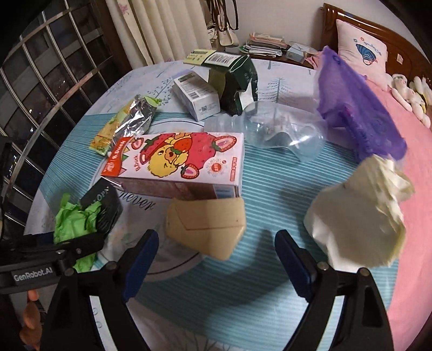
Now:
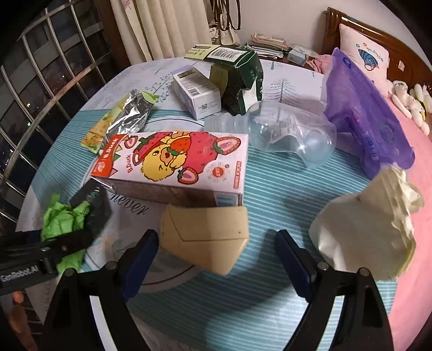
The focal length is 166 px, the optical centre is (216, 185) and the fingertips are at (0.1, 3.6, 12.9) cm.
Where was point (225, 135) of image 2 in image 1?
[222, 134]
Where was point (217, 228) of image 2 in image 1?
[216, 217]
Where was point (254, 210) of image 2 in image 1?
[251, 202]
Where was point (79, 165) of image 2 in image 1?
[87, 167]
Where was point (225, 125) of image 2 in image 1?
[223, 125]
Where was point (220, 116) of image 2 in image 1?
[219, 117]
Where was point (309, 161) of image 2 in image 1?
[302, 156]
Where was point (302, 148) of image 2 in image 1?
[295, 143]
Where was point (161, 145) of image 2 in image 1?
[165, 146]
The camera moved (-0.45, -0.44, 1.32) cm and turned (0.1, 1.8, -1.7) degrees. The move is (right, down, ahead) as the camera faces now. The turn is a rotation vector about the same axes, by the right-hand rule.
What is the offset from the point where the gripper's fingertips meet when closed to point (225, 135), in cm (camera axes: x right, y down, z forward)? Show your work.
Match in image 1: (222, 134)
Lens distortion: small
Corrected for the turn = (222, 134) rotated by (-0.1, -1.8, 1.7) degrees = (218, 134)
Disparity in x = 218 - 225 = -7 px, too small to triangulate
Depth ~ 11.9 cm
Right of the camera = (x - centre x) * depth / focal length = (225 - 216) * 11.9 / 166 = 0.6 cm
Down from the camera = (y - centre y) * depth / focal length = (135 - 185) * 11.9 / 166 = -3.6 cm
From the fingertips = (right, down, depth) - fingertips = (0.6, -3.6, 11.9) - (0.1, 3.6, 12.9) = (0.5, -7.2, -1.0) cm
If I closed now, would that point be between the fingertips? no
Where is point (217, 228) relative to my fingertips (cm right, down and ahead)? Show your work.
Match in image 1: (216, 217)
Lens distortion: small
Corrected for the turn = (216, 217) rotated by (-0.1, -1.8, 1.7) degrees = (210, 217)
Disparity in y = 217 - 228 = -11 px
Pixels from centre = 217 - 185 = 32 px
Depth = (focal length * move down - pixels from centre * move ahead) / disparity = (166 * (-0.44) - 32 * 1.32) / (-11) = (-73.04 - 42.24) / (-11) = -115.28 / (-11) = 10.5 cm
Right of the camera = (x - centre x) * depth / focal length = (217 - 216) * 10.5 / 166 = 0.1 cm
Down from the camera = (y - centre y) * depth / focal length = (228 - 185) * 10.5 / 166 = 2.7 cm
From the fingertips = (right, down, depth) - fingertips = (0.1, 2.7, 10.5) - (0.1, 3.6, 12.9) = (0.0, -0.9, -2.4) cm
If I closed now, would that point be between the fingertips? maybe
